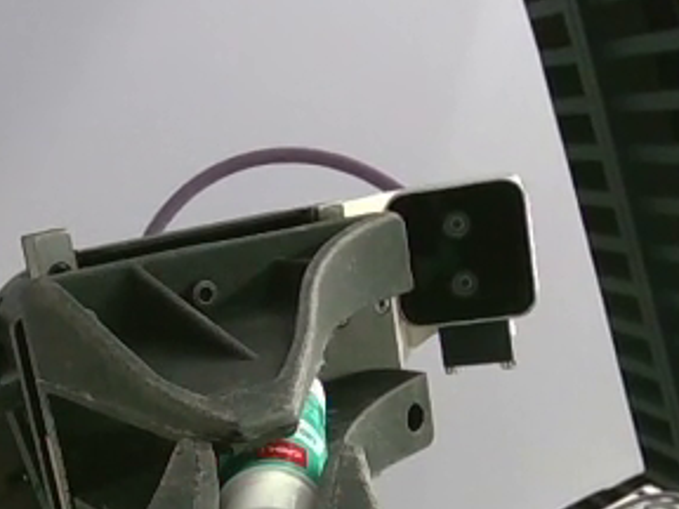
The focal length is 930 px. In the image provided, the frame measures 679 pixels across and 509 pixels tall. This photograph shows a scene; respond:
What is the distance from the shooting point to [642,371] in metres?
2.94

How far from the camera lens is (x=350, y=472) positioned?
4.95 inches

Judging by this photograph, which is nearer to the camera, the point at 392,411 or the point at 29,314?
the point at 29,314

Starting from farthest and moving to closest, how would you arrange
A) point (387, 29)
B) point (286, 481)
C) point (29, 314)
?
1. point (387, 29)
2. point (29, 314)
3. point (286, 481)

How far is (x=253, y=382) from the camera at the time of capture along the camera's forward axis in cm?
15.6

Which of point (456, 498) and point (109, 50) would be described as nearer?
point (109, 50)

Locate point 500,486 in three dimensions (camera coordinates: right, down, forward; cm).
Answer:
(16.1, 23.2, 90.8)

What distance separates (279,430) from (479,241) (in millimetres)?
151

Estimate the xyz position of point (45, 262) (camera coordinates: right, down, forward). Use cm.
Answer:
(-6.5, 0.2, 20.4)

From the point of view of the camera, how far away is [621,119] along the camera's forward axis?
2.59m

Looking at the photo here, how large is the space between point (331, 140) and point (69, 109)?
216 millimetres

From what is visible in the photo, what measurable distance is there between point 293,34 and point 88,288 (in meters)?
0.61

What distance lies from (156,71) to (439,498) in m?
0.47

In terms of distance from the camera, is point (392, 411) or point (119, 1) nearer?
point (392, 411)

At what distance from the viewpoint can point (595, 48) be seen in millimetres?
2547

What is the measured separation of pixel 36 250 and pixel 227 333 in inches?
2.28

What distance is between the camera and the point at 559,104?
2.80 meters

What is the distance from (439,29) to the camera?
2.686 feet

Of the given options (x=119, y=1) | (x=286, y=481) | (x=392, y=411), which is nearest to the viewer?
(x=286, y=481)

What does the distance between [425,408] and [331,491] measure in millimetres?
136

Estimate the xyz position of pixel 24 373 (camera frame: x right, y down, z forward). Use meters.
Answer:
(-0.072, 0.027, 0.208)

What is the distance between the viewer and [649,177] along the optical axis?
102.50 inches

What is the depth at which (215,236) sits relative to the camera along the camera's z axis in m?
0.23
